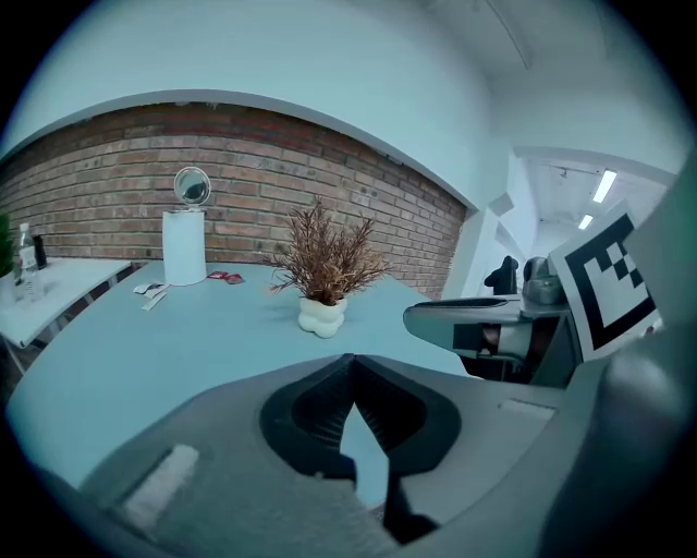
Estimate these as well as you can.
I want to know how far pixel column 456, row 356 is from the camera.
approximately 33.6 centimetres
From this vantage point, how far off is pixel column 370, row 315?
approximately 46.2 centimetres
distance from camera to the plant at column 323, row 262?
approximately 25.9 centimetres
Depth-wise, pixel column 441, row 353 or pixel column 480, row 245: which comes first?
pixel column 441, row 353
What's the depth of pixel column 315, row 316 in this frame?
approximately 32.1 centimetres
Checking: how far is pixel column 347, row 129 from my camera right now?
approximately 55.7 centimetres
